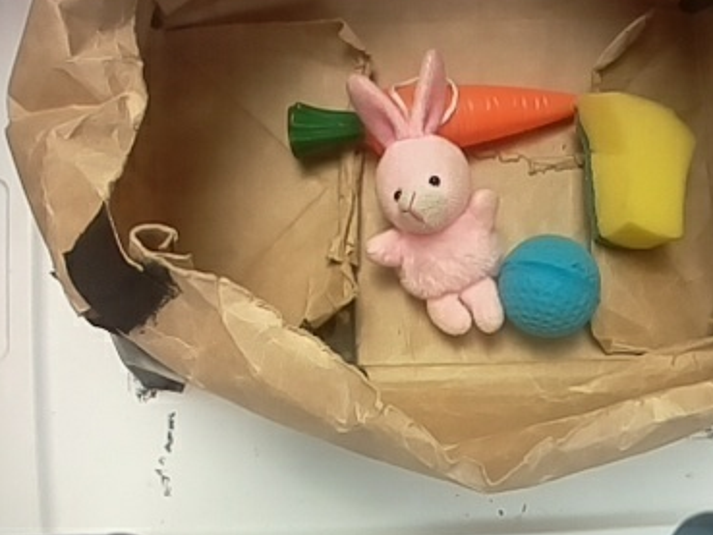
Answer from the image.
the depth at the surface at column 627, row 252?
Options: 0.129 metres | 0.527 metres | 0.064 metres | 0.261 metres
0.261 metres

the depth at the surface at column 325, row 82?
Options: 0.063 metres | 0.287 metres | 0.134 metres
0.287 metres

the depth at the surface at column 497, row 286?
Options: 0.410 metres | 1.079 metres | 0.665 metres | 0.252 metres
0.252 metres

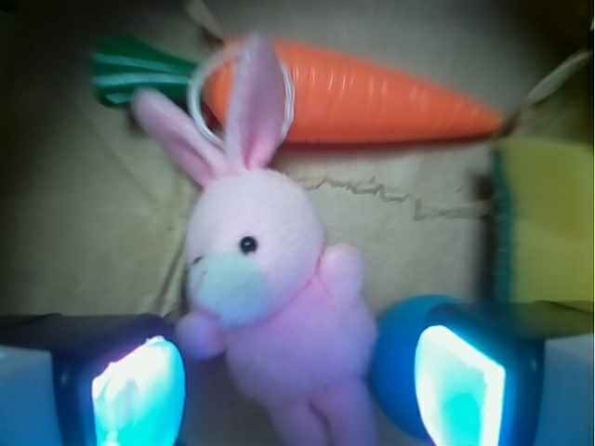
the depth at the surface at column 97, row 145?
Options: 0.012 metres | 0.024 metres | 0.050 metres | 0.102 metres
0.102 metres

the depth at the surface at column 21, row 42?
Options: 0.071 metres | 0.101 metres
0.101 metres

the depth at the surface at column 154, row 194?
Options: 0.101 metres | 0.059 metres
0.101 metres

